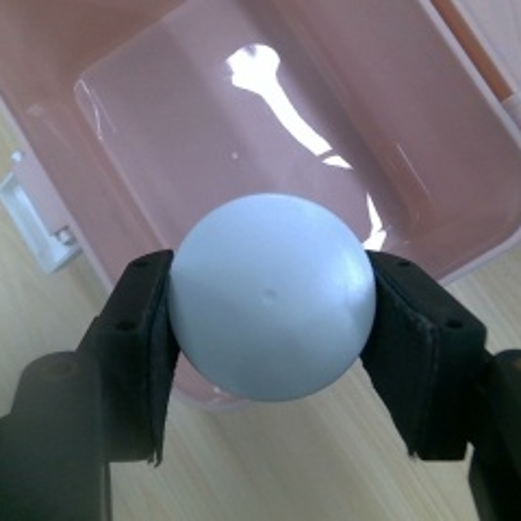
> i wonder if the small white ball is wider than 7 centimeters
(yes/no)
No.
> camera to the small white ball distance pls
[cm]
Estimated at 8.8 centimeters.
